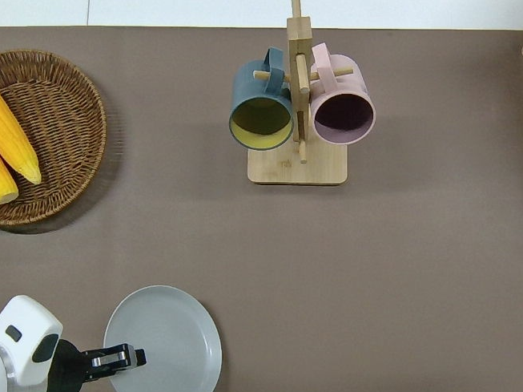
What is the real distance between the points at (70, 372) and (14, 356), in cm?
7.3
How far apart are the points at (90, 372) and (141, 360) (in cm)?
10.3
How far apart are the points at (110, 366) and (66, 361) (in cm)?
8.7
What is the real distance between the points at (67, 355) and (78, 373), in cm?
2.4
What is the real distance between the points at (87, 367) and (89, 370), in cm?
0.7
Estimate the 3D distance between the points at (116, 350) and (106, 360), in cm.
1.9
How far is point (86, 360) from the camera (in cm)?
64.0
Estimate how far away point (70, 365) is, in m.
0.617
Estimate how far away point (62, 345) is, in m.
0.629
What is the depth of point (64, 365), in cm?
61.1
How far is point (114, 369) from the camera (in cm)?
69.6
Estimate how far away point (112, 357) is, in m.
0.658
